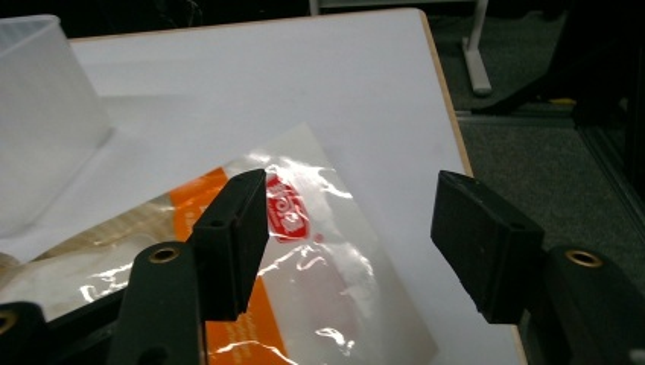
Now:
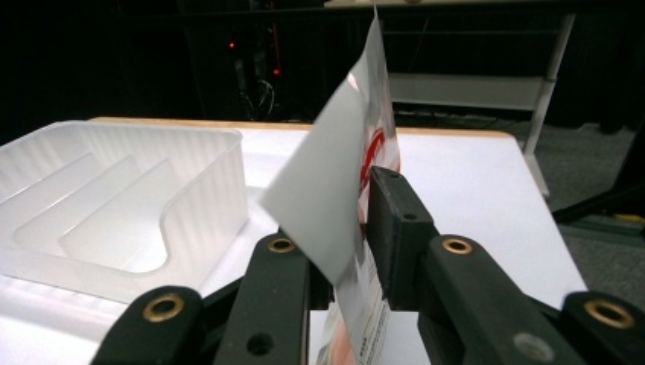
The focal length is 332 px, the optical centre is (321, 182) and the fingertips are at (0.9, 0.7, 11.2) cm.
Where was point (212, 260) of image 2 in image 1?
[61, 177]
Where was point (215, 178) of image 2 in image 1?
[25, 80]
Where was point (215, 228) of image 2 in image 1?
[49, 139]
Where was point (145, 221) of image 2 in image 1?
out of view
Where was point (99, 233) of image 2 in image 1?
out of view
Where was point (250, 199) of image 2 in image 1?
[117, 109]
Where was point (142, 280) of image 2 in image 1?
out of view
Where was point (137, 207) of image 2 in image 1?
out of view
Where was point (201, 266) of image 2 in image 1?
[41, 187]
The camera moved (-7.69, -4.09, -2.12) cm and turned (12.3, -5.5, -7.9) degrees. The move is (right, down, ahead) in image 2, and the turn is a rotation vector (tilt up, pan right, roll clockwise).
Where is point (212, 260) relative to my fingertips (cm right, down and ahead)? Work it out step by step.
Match in image 1: (61, 177)
Lens distortion: small
Without the rotation = (61, 177) rotated by (-12.3, 5.5, 7.9) degrees = (105, 215)
Disparity in x = 105 - 212 = -107 px
Pixels from centre = 105 - 321 = -216 px
Depth = (focal length * move right - pixels from centre * move ahead) / disparity = (332 * (-7.69) - (-216) * (-2.12)) / (-107) = (-2553.08 - 457.92) / (-107) = -3011 / (-107) = 28.1 cm
Right of the camera = (x - centre x) * depth / focal length = (212 - 321) * 28.1 / 332 = -9.2 cm
Down from the camera = (y - centre y) * depth / focal length = (260 - 182) * 28.1 / 332 = 6.6 cm
Offset = (right, down, depth) - fingertips = (-9.2, 6.6, 28.1) - (0.9, 0.7, 11.2) = (-10.1, 5.9, 16.9) cm
Between the fingers? no
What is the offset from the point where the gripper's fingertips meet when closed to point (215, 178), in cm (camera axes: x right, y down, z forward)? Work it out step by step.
Match in image 1: (25, 80)
Lens distortion: small
Without the rotation = (25, 80) rotated by (-12.3, 5.5, 7.9) degrees = (100, 126)
Disparity in x = 100 - 215 = -115 px
Pixels from centre = 100 - 321 = -221 px
Depth = (focal length * move right - pixels from centre * move ahead) / disparity = (332 * (-7.69) - (-221) * (-2.12)) / (-115) = (-2553.08 - 468.52) / (-115) = -3021.6 / (-115) = 26.3 cm
Right of the camera = (x - centre x) * depth / focal length = (215 - 321) * 26.3 / 332 = -8.4 cm
Down from the camera = (y - centre y) * depth / focal length = (178 - 182) * 26.3 / 332 = -0.3 cm
Offset = (right, down, depth) - fingertips = (-8.4, -0.3, 26.3) - (0.9, 0.7, 11.2) = (-9.3, -1.0, 15.1) cm
Between the fingers? no
